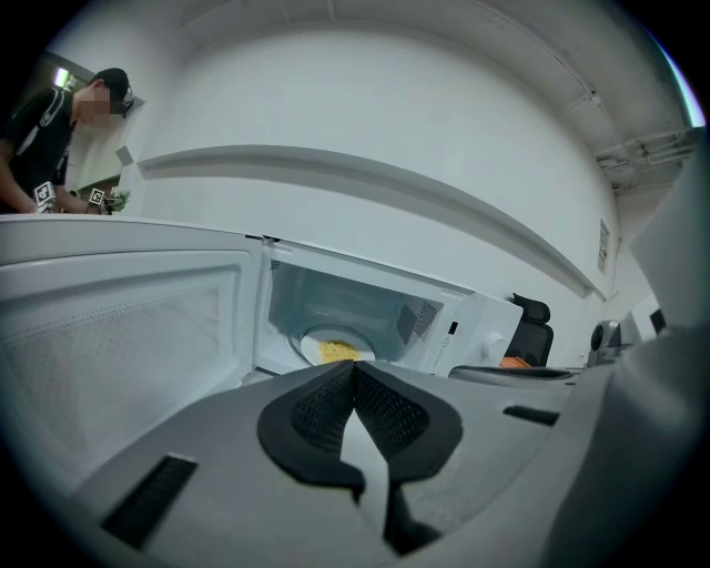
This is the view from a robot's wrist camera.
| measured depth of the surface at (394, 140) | 27.7 in |
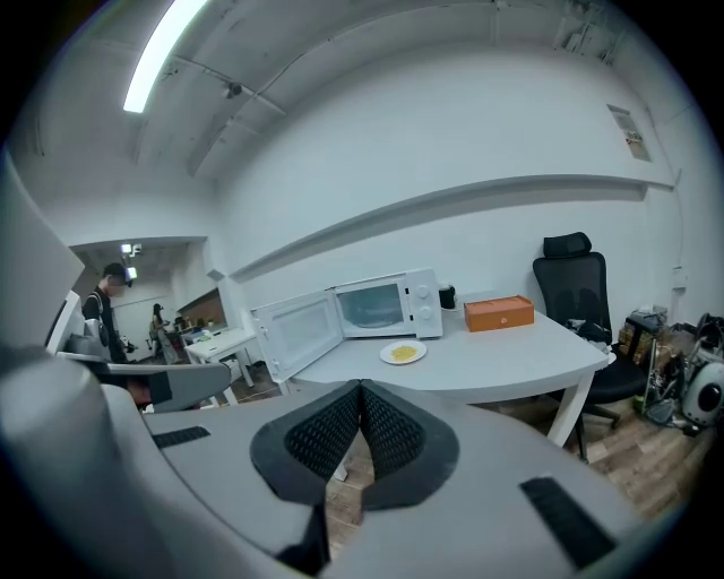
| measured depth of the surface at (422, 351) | 20.4 in |
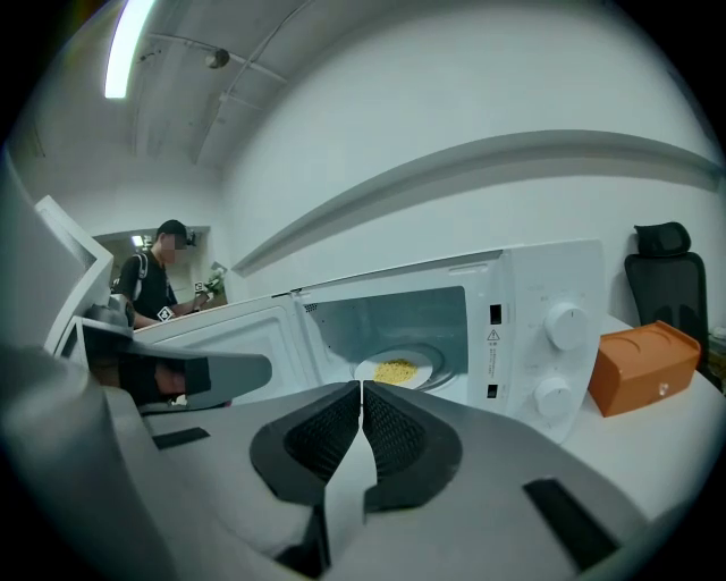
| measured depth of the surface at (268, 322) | 11.2 in |
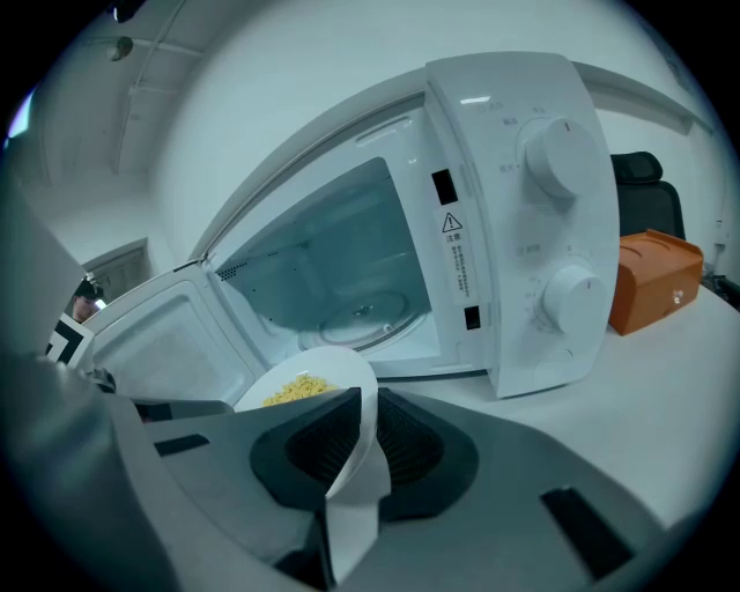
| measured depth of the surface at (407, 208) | 4.5 in |
